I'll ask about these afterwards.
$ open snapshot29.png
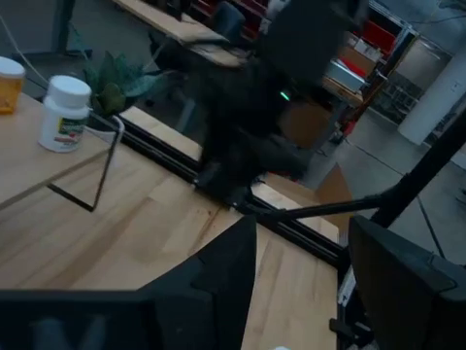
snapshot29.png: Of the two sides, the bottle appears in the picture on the left.
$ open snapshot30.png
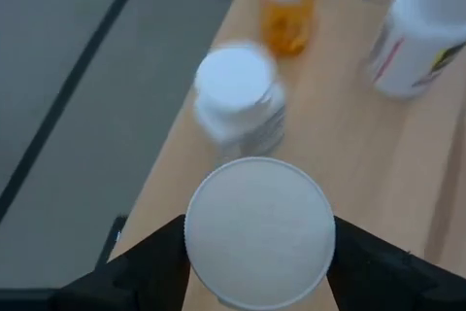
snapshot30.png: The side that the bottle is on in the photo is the right.
